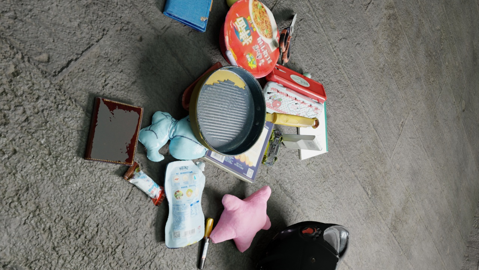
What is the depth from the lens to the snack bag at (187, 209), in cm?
76.8
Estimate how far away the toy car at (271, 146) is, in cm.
96.0
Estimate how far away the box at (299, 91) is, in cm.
96.0
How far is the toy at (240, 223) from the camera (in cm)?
86.8
